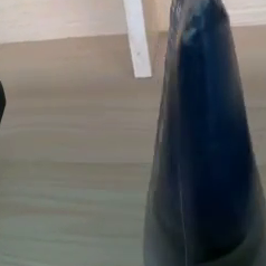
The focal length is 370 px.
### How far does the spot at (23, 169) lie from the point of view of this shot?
Roughly 11.7 inches from the viewpoint.

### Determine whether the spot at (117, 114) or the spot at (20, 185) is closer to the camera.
Looks like the spot at (20, 185).

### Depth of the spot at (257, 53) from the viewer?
It's 14.2 inches away.

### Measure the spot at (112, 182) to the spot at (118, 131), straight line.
roughly 2.2 inches

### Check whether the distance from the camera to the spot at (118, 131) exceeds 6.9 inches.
Yes.

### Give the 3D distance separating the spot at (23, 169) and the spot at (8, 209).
About 1.5 inches.

